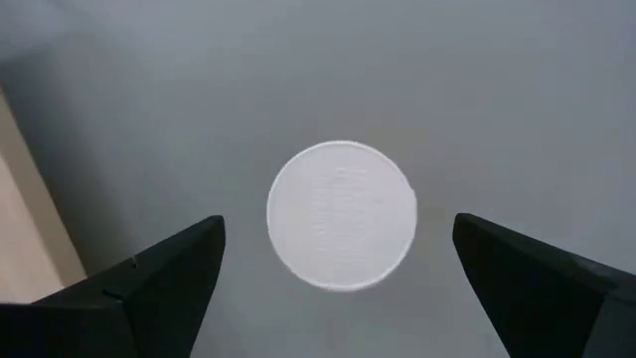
Horizontal and vertical move so the jaws point at the round white bottle cap at (341, 215), in inches?
Answer: 0.1 left, 0.5 up
